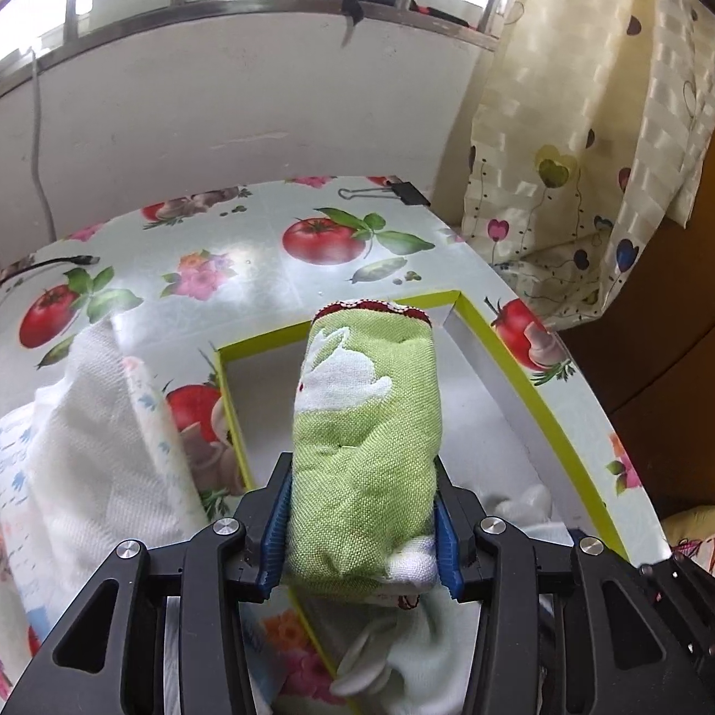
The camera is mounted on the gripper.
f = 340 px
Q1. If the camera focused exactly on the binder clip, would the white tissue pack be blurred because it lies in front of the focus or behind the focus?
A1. In front of the focus.

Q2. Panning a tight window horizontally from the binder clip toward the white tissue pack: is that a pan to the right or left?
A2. Left.

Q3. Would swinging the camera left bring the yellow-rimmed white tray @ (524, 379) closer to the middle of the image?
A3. No.

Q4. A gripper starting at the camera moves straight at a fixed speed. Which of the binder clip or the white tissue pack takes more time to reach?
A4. The binder clip.

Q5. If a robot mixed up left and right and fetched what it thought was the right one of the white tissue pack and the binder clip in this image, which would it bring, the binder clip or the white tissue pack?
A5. The white tissue pack.

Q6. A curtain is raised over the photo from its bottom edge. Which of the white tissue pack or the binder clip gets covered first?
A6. The white tissue pack.

